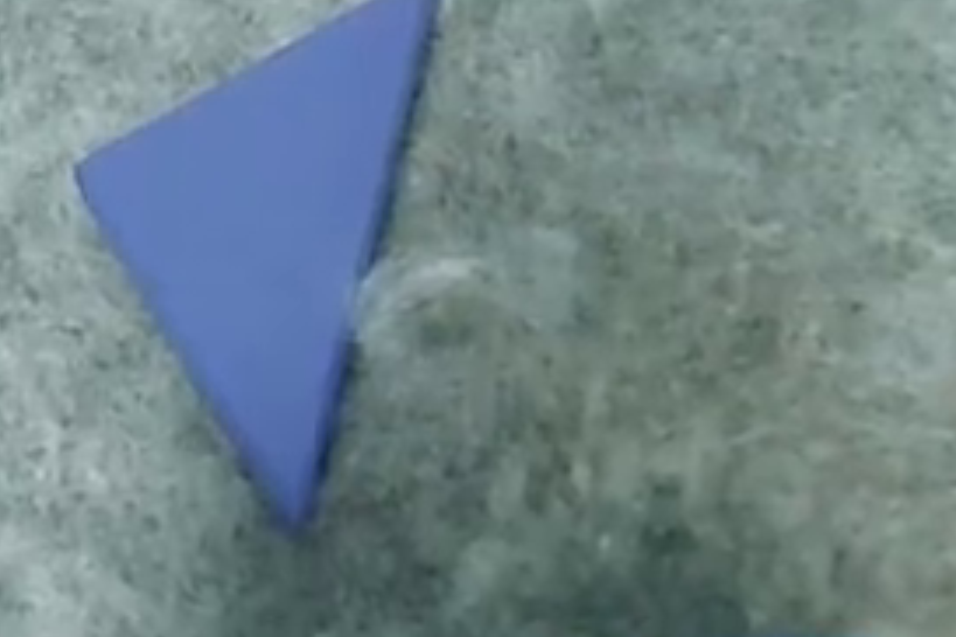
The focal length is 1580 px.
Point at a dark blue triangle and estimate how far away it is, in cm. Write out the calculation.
Pixel: (243, 208)
Endpoints: (79, 177), (371, 250)
Size in pixels = sqrt((371 - 79)**2 + (250 - 177)**2) = 301 px
Real size ~ 3.3 cm
Distance = focal length * real size / size in pixels = 1580 * 3.3 / 301 = 17.3 cm
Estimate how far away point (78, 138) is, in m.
0.185
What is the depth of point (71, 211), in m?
0.183
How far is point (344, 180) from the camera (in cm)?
17.4
